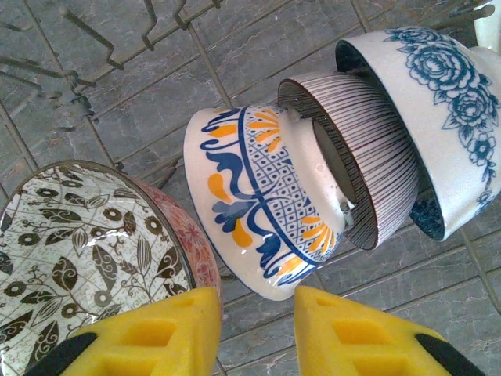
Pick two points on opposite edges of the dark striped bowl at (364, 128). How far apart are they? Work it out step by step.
True size ≈ 8.9 cm
Edges: (319, 72), (398, 227)
Apparent size = √((398 - 319)² + (227 - 72)²) = 174 px
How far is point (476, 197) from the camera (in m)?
0.122
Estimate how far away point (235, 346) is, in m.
0.289
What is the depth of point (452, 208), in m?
0.121
